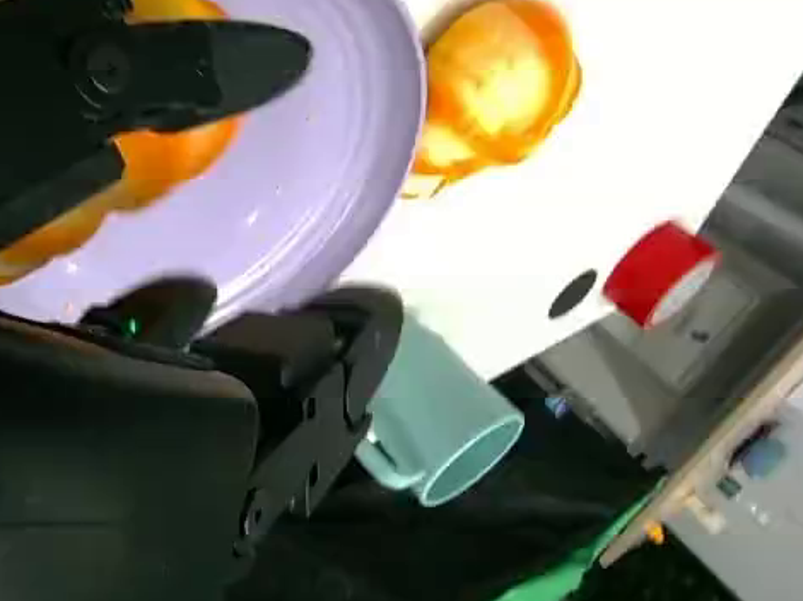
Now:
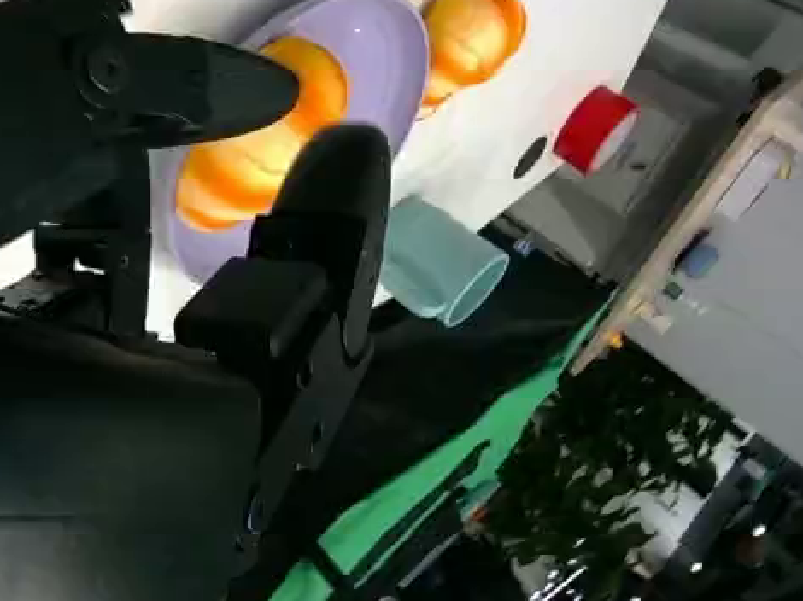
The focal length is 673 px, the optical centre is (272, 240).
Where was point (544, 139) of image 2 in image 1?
[592, 274]
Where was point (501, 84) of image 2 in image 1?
[541, 184]
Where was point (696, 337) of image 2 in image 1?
[754, 547]
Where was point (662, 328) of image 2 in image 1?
[712, 528]
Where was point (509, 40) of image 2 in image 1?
[555, 96]
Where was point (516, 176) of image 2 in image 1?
[552, 316]
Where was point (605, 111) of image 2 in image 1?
[674, 253]
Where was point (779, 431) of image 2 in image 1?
out of view
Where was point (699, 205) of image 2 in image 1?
[768, 393]
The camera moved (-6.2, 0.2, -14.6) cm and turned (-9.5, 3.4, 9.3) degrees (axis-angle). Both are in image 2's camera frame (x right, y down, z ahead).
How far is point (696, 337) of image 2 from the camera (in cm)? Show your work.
Same point in image 1: (754, 547)
Lens distortion: small
With the camera's turn undone = (754, 547) rotated by (9.5, -3.4, -9.3) degrees = (705, 342)
Disparity in x = 705 - 696 = 9 px, too small to triangulate
Depth: about 221.1 cm
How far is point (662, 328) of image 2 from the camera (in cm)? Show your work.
Same point in image 1: (712, 528)
Lens distortion: small
With the camera's turn undone = (712, 528) rotated by (9.5, -3.4, -9.3) degrees = (668, 332)
Disparity in x = 668 - 662 = 6 px, too small to triangulate
Depth: about 224.3 cm
